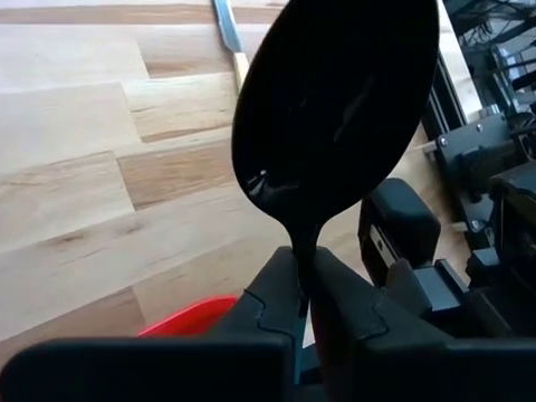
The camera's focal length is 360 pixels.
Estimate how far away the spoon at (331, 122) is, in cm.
9.7
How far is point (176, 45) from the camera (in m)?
0.286
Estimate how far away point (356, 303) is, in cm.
7.1
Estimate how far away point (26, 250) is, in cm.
20.4
